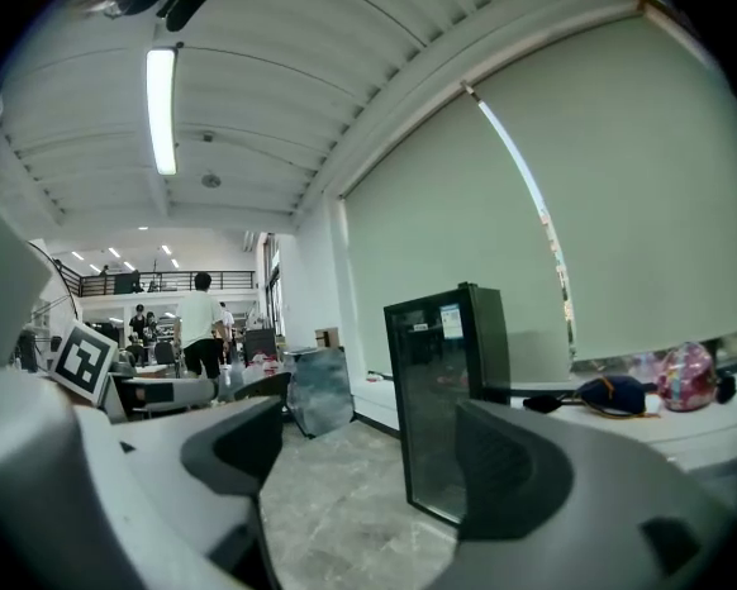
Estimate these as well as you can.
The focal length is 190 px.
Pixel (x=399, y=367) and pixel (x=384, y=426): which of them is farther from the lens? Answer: Pixel (x=384, y=426)
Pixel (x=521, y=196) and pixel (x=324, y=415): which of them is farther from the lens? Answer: Pixel (x=324, y=415)
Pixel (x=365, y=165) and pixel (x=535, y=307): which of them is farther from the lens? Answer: Pixel (x=365, y=165)
